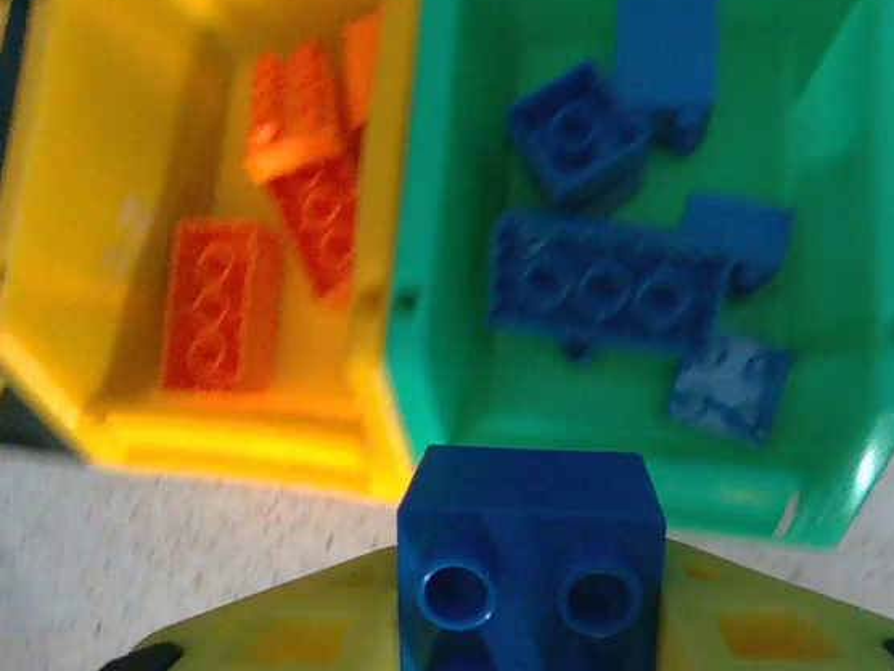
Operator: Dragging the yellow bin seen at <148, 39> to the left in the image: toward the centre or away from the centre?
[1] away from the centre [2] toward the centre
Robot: 1
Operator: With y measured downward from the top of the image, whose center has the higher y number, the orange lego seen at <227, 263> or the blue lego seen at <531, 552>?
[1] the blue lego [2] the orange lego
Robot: 1
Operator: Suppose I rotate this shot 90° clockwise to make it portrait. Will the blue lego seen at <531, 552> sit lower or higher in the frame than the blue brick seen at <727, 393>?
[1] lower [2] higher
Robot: 2
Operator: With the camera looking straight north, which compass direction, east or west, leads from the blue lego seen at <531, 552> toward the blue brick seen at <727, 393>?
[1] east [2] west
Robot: 1
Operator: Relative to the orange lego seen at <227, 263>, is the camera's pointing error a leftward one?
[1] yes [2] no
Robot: 2
